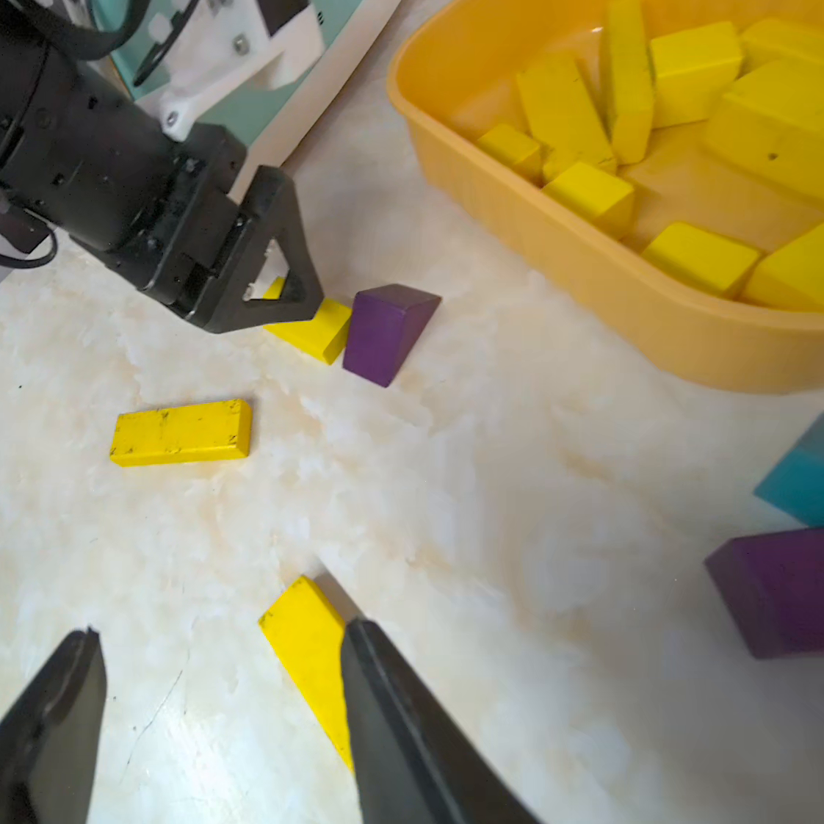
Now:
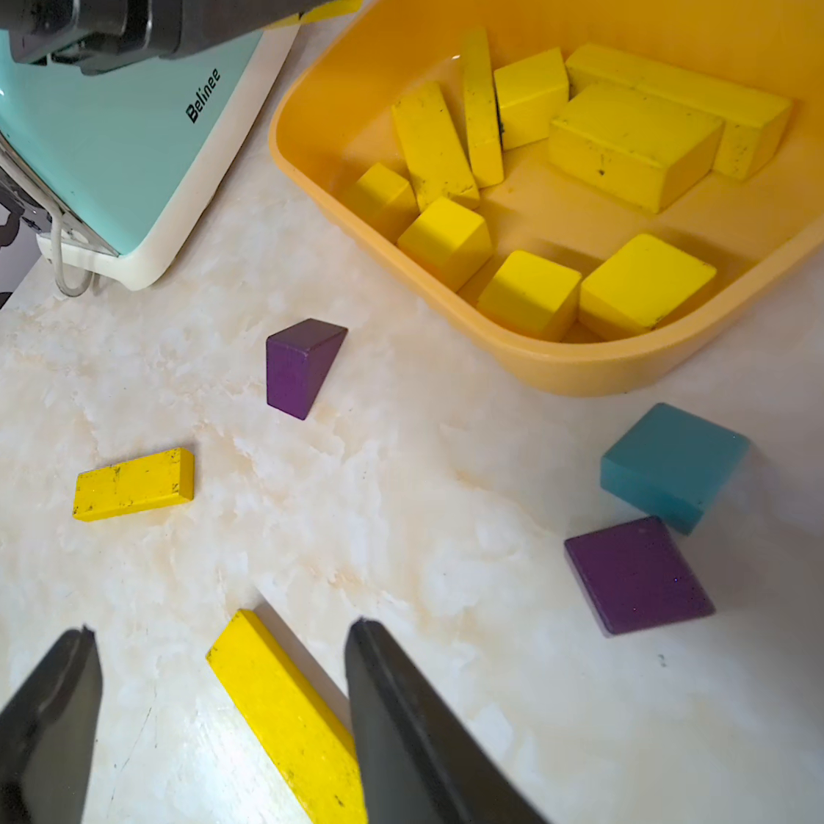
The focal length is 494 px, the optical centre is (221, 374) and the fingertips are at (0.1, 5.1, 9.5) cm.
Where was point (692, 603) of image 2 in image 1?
out of view
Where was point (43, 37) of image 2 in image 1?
out of view
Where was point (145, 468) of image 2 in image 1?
[197, 416]
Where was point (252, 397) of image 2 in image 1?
[324, 358]
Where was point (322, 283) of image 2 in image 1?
[415, 249]
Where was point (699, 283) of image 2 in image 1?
out of view
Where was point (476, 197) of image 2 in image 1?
[615, 172]
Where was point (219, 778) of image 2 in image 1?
[261, 756]
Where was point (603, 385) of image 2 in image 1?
[766, 378]
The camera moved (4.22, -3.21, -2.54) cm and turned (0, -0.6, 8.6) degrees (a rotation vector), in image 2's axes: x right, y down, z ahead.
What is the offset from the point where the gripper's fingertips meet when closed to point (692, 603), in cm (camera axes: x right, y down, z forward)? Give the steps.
Same point in image 1: out of view, so can't triangulate
Depth by eye ≈ 15.4 cm
Right of the camera ≈ 14.7 cm
Down from the camera ≈ 6.7 cm
From the fingertips = (right, down, depth) - fingertips = (14.7, 6.7, 15.4) - (0.1, 5.1, 9.5) = (14.6, 1.6, 5.9) cm
Would closing now pinch that exact spot? no
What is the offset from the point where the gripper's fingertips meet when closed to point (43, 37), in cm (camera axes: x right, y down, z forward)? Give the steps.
Same point in image 1: out of view, so can't triangulate
Depth by eye ≈ 15.1 cm
Right of the camera ≈ -5.4 cm
Down from the camera ≈ -9.6 cm
From the fingertips = (right, down, depth) - fingertips = (-5.4, -9.6, 15.1) - (0.1, 5.1, 9.5) = (-5.5, -14.7, 5.6) cm
Would closing now pinch that exact spot? no
